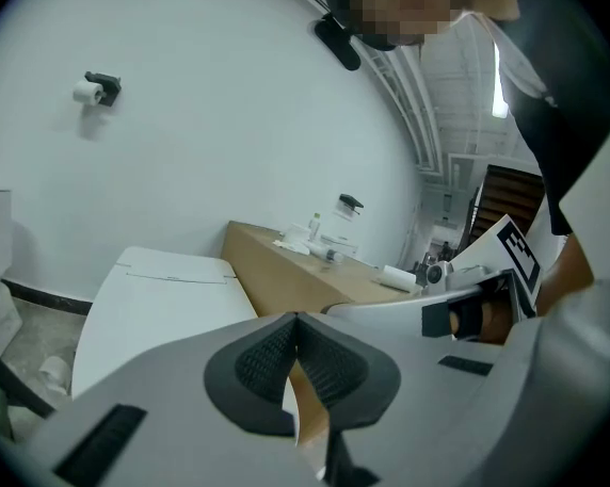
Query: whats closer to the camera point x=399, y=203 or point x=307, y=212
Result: point x=307, y=212
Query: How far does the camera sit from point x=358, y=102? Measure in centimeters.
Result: 117.2 centimetres
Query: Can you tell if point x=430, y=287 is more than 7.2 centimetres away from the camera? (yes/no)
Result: yes
